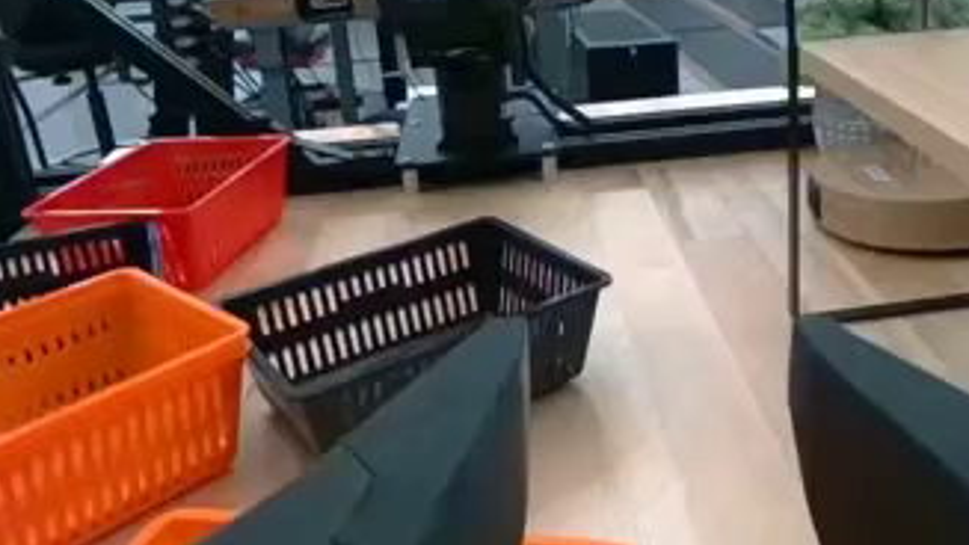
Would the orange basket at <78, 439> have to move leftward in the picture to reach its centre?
No.
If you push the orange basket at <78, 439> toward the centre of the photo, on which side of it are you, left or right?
Left.
